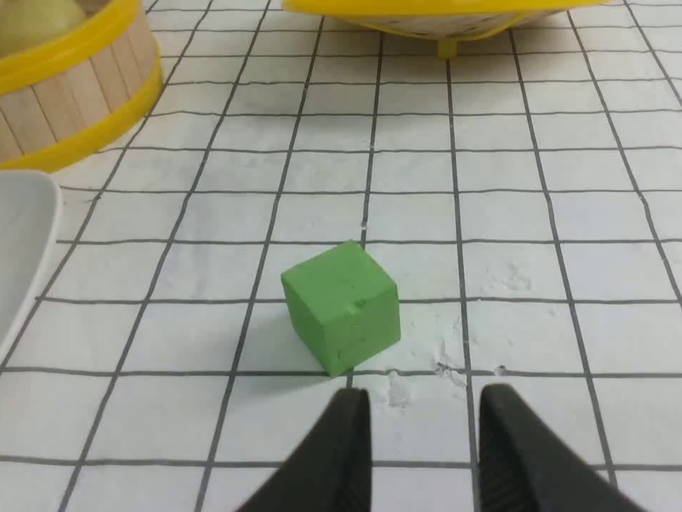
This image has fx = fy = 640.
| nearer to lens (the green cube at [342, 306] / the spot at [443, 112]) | The green cube at [342, 306] |
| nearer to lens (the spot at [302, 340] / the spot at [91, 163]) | The spot at [302, 340] |
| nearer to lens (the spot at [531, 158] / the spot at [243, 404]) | The spot at [243, 404] |
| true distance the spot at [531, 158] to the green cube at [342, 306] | 17.1 cm |
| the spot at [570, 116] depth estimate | 38.0 cm |
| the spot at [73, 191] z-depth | 36.7 cm |
